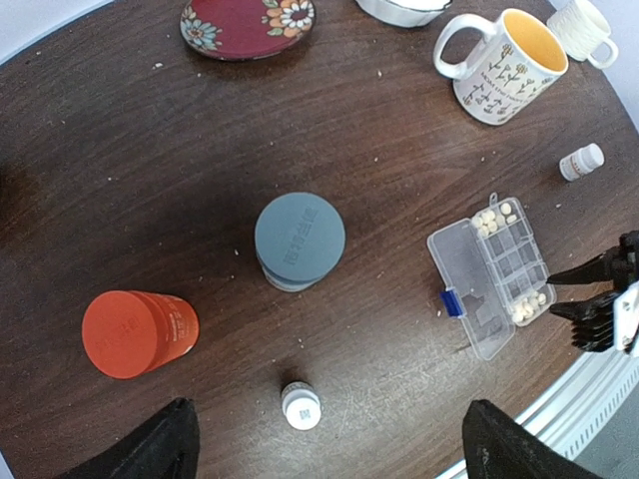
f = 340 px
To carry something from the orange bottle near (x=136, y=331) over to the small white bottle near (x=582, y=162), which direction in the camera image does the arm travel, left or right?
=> Right
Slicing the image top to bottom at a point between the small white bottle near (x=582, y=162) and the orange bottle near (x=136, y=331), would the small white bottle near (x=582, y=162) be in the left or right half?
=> Right
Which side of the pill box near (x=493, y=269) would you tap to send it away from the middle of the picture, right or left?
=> Left
